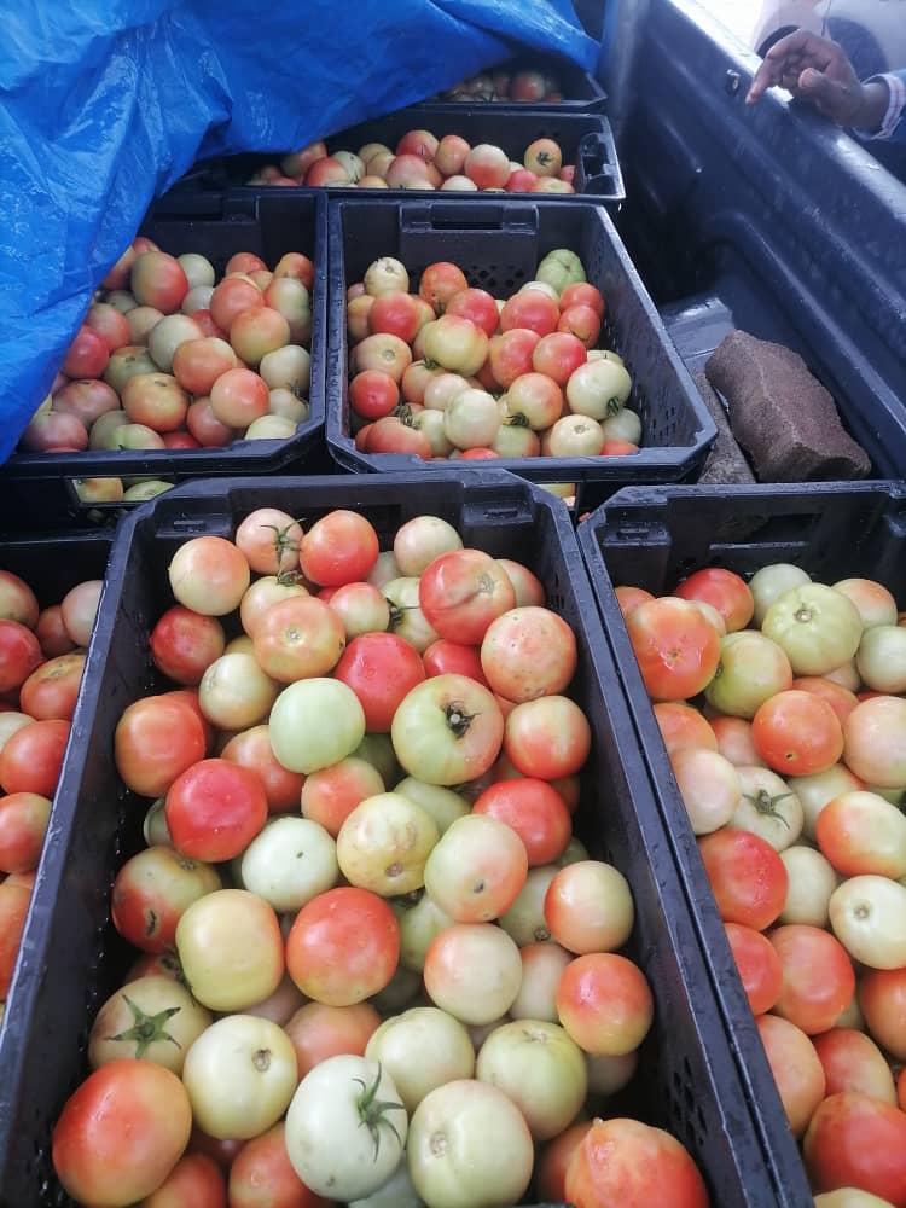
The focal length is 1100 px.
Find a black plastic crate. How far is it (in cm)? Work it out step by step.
Pixel: (452, 118)
Opposite edges: (176, 184), (611, 140)
Size in the image = √((611 − 176)² + (184 − 140)²) = 437 px
Physical size ≈ 52.7 cm
Depth = focal length × physical size / size in the image = 1100 × 52.7 / 437 = 132.7 cm
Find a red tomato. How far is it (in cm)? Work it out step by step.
Pixel: (343, 946)
Opposite edges: (311, 997), (376, 894)
Size in the image = √((376 − 311)² + (997 − 894)²) = 122 px
Physical size ≈ 6.5 cm
Depth = focal length × physical size / size in the image = 1100 × 6.5 / 122 = 58.6 cm
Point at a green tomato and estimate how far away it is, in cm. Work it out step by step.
Pixel: (814, 628)
Opposite edges: (768, 608), (858, 648)
Size in the image = √((858 − 768)² + (648 − 608)²) = 98 px
Physical size ≈ 6.6 cm
Depth = focal length × physical size / size in the image = 1100 × 6.6 / 98 = 74.1 cm
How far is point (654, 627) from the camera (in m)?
0.709
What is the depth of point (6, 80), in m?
0.775
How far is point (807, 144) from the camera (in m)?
1.031
